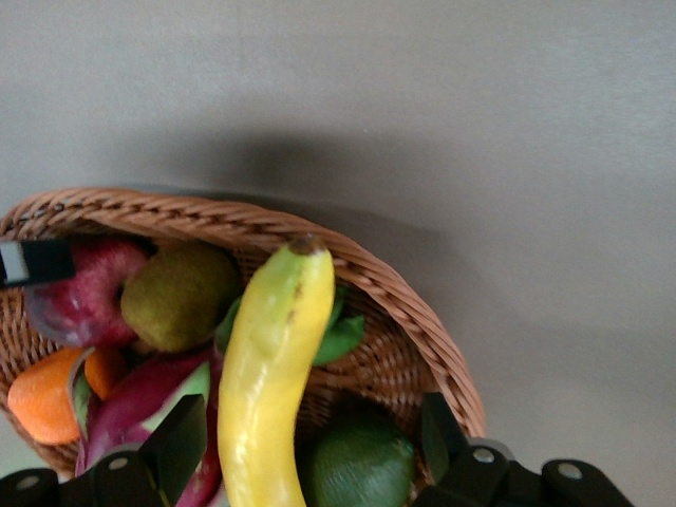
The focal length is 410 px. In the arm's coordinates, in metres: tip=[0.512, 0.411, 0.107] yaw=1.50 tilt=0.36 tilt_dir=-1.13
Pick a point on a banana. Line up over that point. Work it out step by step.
Banana: pixel (273, 375)
Spot straight below the gripper: (361, 323)
Gap right in the image ≈ -0.023 m
Gap up in the image ≈ 0.002 m
Image right, in the arm's axes = (cos(yaw), sin(yaw)) = (cos(1.50), sin(1.50)) = (0.071, 0.997)
Image up, in the arm's axes = (-sin(yaw), cos(yaw)) = (-0.997, 0.071)
Move = gap right * image right + gap up * image up = -0.023 * (0.071, 0.997) + 0.002 * (-0.997, 0.071) = (-0.004, -0.023) m
Goal = tip + move = (0.512, 0.411) + (-0.004, -0.023) = (0.508, 0.388) m
Distance to move = sqrt((-0.004)^2 + (-0.023)^2) = 0.023 m
Lined up already (within 0.02 m)? 0.023 >= 0.02, so no
